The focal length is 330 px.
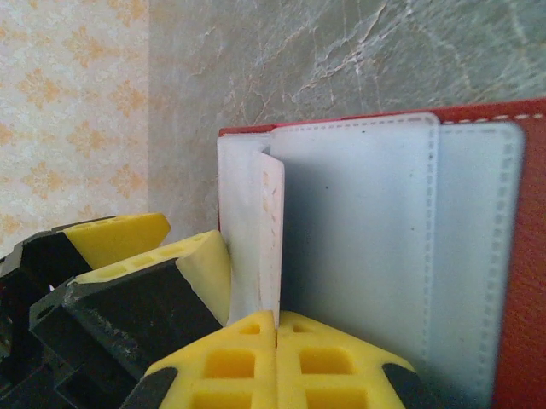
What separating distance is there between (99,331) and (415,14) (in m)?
0.125

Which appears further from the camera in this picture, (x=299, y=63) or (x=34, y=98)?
(x=34, y=98)

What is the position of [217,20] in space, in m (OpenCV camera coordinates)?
(-0.036, -0.110, 0.200)

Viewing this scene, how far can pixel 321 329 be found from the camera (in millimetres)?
78

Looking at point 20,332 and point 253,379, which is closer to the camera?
point 253,379

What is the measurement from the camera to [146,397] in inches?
2.18

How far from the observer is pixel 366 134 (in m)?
0.069

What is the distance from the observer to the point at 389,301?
69 mm

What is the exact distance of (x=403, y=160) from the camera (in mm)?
62

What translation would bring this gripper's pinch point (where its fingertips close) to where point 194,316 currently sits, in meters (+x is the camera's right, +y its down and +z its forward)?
(-0.031, 0.008, 0.033)

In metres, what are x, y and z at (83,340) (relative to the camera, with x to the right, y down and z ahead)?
(-0.063, 0.045, 0.108)

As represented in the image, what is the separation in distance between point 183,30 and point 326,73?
23.6cm

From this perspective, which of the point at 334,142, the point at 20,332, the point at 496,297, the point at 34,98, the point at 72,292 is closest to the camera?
the point at 496,297

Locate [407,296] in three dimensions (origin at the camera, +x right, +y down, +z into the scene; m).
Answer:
(0.025, 0.018, 0.065)

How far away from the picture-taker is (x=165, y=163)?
15.49 inches

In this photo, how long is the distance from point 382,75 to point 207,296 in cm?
9.9

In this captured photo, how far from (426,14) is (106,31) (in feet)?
1.950

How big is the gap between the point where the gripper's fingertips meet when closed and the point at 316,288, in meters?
0.016

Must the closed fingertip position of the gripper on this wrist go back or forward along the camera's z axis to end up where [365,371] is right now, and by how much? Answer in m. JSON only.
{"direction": "back", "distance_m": 0.032}

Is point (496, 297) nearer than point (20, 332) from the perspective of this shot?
Yes

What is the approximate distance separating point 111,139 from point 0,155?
0.156 meters

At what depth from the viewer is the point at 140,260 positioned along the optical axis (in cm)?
12.9

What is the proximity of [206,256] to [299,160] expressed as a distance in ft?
0.219

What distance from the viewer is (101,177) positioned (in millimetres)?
566

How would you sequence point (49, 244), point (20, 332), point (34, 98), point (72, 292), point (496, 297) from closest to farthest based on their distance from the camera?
1. point (496, 297)
2. point (72, 292)
3. point (20, 332)
4. point (49, 244)
5. point (34, 98)

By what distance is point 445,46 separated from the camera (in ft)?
0.215

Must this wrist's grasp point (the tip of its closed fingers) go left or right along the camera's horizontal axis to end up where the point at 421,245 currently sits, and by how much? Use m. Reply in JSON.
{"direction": "right", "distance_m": 0.026}
